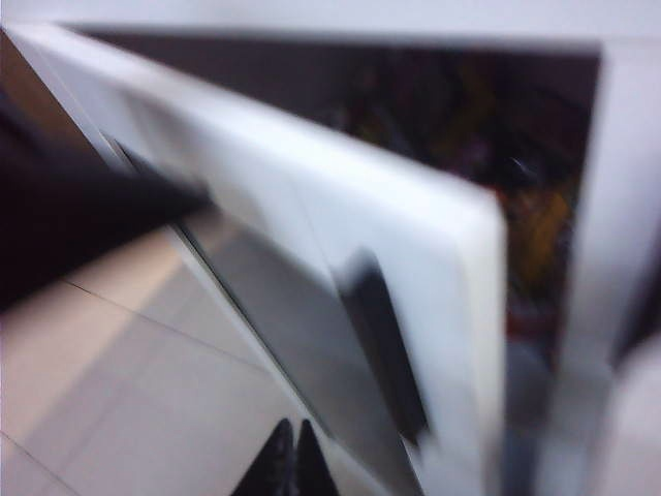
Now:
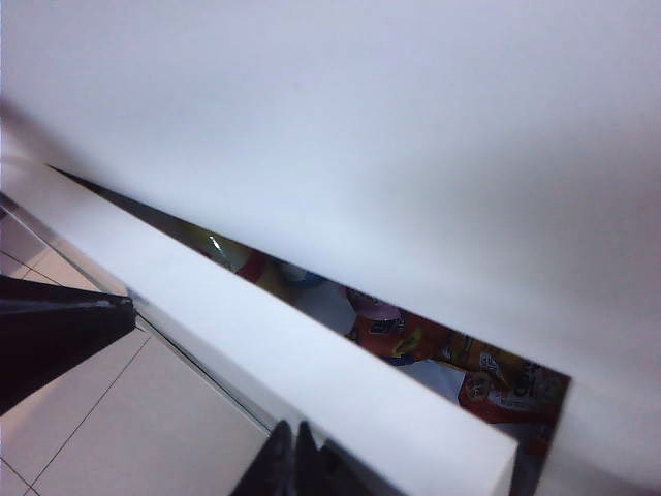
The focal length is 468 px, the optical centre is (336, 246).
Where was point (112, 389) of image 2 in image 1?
[147, 361]
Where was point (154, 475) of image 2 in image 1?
[191, 438]
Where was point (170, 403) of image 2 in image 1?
[205, 373]
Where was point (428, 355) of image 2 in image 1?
hidden
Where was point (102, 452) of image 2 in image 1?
[140, 418]
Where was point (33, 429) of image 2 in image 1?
[71, 400]
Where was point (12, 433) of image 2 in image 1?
[51, 404]
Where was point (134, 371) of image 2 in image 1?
[169, 345]
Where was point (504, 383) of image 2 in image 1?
[542, 282]
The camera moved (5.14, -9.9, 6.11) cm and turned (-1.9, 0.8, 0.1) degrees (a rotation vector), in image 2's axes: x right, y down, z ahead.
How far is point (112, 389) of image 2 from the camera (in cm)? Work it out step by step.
In image 1: (147, 361)
Lens distortion: small
Corrected for the turn = (147, 361) rotated by (1.9, -0.8, -0.1) degrees = (141, 346)
Disparity in y = 346 − 389 = -43 px
Pixels from centre = 346 − 246 = 100 px
Depth = (focal length × move down − pixels from centre × move ahead) ÷ disparity = (468 × (-9.9) − 100 × 6.11) ÷ (-43) = (-4633.2 − 611) ÷ (-43) = -5244.2 ÷ (-43) = 122.0 cm
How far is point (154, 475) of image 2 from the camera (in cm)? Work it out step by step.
In image 1: (191, 438)
Lens distortion: small
Corrected for the turn = (191, 438) rotated by (1.9, -0.8, -0.1) degrees = (186, 421)
Disparity in y = 421 − 475 = -54 px
Pixels from centre = 421 − 246 = 175 px
Depth = (focal length × move down − pixels from centre × move ahead) ÷ disparity = (468 × (-9.9) − 175 × 6.11) ÷ (-54) = (-4633.2 − 1069.25) ÷ (-54) = -5702.45 ÷ (-54) = 105.6 cm
